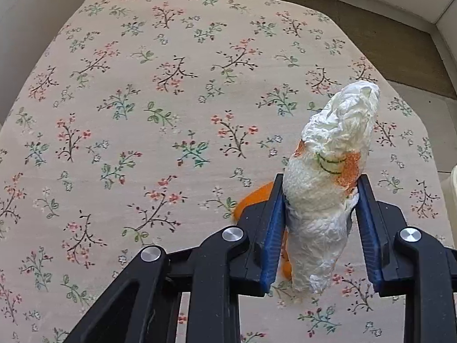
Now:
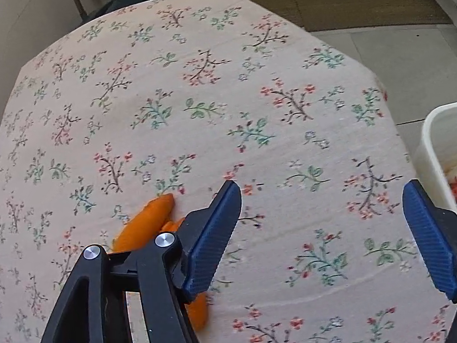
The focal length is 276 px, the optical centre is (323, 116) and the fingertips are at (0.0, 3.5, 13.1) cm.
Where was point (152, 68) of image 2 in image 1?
[278, 63]
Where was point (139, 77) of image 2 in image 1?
[266, 65]
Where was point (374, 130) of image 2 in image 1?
[428, 165]
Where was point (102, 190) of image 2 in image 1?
[221, 150]
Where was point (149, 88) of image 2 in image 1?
[277, 79]
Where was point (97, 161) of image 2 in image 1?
[215, 123]
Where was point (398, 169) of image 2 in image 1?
[438, 194]
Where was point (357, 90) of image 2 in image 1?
[419, 136]
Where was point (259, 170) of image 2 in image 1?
[365, 171]
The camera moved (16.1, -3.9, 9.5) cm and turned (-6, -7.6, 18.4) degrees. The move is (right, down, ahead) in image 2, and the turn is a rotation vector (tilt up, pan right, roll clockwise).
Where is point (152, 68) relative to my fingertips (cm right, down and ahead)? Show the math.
Same point in image 1: (278, 63)
Lens distortion: too large to triangulate
Estimated depth ≈ 27.7 cm
Right of the camera ≈ -20.2 cm
Down from the camera ≈ -5.6 cm
From the fingertips = (right, down, depth) - fingertips = (-20.2, -5.6, 27.7) - (0.0, 3.5, 13.1) = (-20.2, -9.1, 14.6) cm
Would closing now pinch that exact spot? no
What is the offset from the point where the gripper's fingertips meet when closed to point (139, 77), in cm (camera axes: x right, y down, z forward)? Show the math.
Same point in image 1: (266, 65)
Lens distortion: too large to triangulate
Estimated depth ≈ 26.8 cm
Right of the camera ≈ -21.6 cm
Down from the camera ≈ -4.6 cm
From the fingertips = (right, down, depth) - fingertips = (-21.6, -4.6, 26.8) - (0.0, 3.5, 13.1) = (-21.6, -8.1, 13.7) cm
Would closing now pinch that exact spot? no
